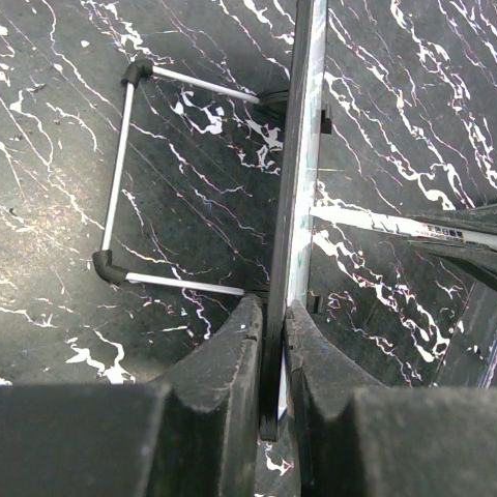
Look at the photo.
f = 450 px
Input: Which way would you flick the thin white shaft near 159,71, left or right from the camera's view, to widen its gap to the marker near 373,222?
1. right 2. left
Output: 2. left
Input: Which direction in the picture, left or right, would the marker near 373,222 travel if it were pushed directly toward the gripper?
1. left 2. right
Output: 1. left
